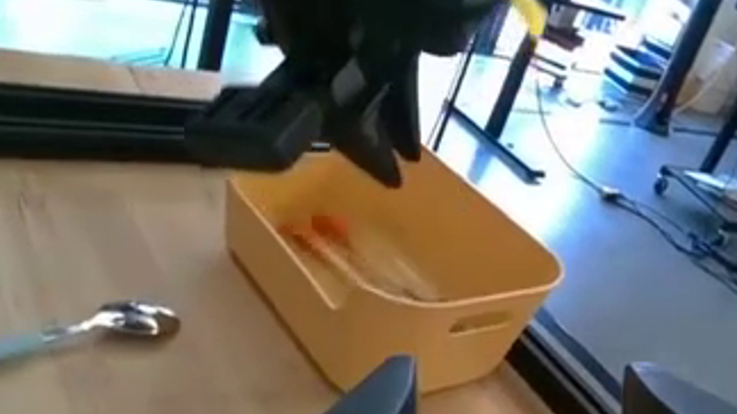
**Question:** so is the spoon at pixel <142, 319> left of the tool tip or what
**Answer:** Yes.

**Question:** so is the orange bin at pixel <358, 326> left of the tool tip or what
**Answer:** Yes.

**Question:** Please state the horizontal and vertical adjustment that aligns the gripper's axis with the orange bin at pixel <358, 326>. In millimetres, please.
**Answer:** 67 millimeters to the left and 104 millimeters down.

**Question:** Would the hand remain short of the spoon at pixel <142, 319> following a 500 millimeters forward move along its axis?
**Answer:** No.

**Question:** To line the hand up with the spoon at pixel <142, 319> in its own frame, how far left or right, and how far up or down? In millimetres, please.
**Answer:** 183 millimeters to the left and 108 millimeters down.

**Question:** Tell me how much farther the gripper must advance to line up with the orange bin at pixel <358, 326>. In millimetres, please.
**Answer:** About 237 millimeters.

